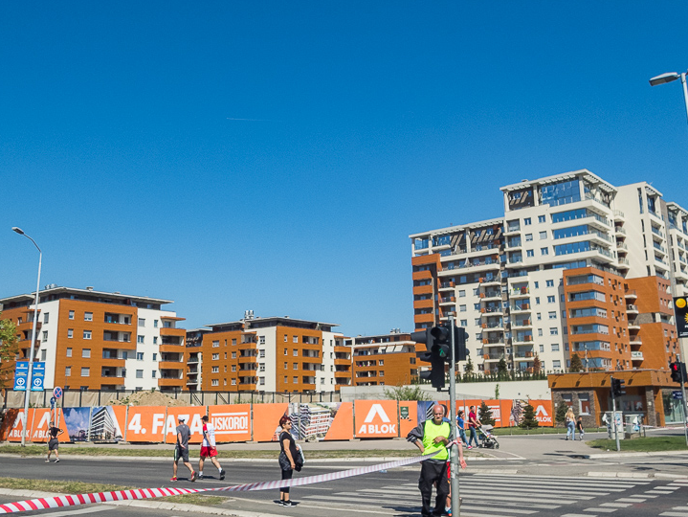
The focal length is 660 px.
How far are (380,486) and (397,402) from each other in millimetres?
22131

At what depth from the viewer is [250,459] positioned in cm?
2615

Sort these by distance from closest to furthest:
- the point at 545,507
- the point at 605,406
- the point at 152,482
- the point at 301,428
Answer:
the point at 545,507 < the point at 152,482 < the point at 301,428 < the point at 605,406

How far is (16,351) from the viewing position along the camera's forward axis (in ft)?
144

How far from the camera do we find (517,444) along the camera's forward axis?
3299 centimetres

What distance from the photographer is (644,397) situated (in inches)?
2703

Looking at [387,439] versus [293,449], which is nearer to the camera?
[293,449]

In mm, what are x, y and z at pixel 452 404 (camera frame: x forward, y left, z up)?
(10268, -1658, -2251)

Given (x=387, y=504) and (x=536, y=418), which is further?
(x=536, y=418)

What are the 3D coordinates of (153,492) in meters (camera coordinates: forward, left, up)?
(11.99, 3.49, -4.29)

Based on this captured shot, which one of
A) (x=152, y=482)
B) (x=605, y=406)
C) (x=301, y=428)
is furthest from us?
(x=605, y=406)

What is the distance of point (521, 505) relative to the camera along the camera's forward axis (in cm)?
1293

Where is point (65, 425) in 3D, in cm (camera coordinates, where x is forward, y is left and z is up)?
(3610, 1545, -927)

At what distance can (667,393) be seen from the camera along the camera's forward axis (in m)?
71.4

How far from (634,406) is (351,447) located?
48.2 metres

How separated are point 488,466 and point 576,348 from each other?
2499 inches

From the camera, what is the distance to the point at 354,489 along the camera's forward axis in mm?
15791

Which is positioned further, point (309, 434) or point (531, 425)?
point (531, 425)

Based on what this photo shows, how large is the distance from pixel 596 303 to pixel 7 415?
6500cm

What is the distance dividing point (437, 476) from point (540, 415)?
173ft

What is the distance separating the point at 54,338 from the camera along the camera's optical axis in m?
78.5

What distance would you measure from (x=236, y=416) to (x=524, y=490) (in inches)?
869

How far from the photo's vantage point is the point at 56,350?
3063 inches
